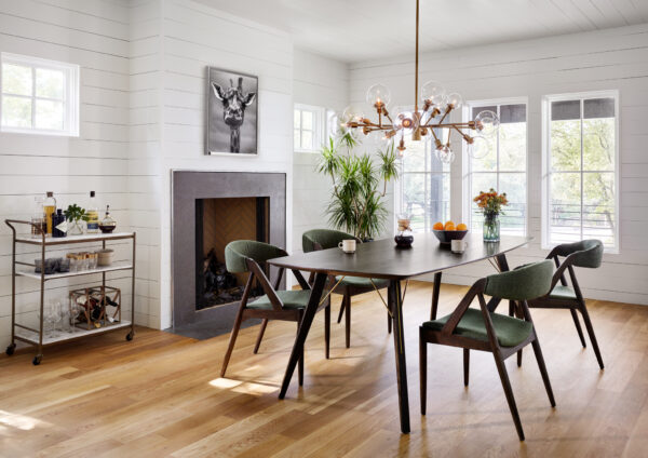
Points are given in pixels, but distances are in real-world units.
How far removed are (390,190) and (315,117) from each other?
1.31 meters

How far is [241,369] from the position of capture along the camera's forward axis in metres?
3.74

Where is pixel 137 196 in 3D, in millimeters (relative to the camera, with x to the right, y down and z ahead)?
(-1544, -273, 4836)

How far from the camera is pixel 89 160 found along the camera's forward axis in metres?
4.59

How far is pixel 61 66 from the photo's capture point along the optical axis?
173 inches

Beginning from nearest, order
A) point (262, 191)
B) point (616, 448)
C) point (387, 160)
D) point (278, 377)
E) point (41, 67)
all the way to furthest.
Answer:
point (616, 448) → point (278, 377) → point (41, 67) → point (262, 191) → point (387, 160)

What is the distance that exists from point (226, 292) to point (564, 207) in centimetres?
366

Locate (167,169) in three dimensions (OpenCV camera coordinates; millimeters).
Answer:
(-1256, -482, 4695)

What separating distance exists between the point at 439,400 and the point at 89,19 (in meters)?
3.79

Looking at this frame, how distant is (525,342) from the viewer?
2947 millimetres

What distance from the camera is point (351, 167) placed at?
6.60 meters

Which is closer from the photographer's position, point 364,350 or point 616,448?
point 616,448

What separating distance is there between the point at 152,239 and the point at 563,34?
180 inches

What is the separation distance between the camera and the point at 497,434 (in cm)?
277

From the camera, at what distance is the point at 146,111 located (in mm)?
4734

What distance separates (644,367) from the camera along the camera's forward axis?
3.80 m

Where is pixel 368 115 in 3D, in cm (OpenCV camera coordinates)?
(57, -144, 739)

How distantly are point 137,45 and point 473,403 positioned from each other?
147 inches

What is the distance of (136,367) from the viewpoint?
3803mm

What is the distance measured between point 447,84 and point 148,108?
364cm

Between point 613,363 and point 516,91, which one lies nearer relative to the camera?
point 613,363

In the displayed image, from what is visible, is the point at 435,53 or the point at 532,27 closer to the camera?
the point at 532,27

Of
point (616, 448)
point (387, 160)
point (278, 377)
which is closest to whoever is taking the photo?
point (616, 448)
